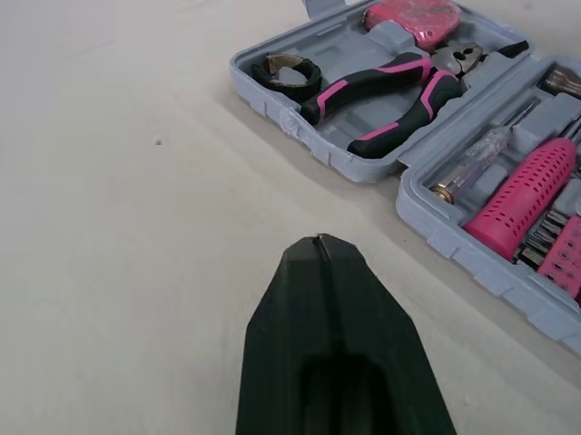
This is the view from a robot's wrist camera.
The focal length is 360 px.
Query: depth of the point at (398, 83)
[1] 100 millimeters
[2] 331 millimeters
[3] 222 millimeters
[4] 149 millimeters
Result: [3]
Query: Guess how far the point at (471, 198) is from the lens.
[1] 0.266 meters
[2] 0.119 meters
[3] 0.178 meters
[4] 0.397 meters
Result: [3]
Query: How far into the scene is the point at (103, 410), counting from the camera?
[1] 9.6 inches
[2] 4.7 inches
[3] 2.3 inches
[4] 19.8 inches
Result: [2]
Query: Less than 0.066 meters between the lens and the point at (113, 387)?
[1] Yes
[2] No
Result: [2]
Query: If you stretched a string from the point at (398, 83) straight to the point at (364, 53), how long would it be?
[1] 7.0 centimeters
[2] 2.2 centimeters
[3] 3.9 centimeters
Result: [3]
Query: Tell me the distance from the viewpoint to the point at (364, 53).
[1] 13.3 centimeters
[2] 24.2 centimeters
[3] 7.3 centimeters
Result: [2]
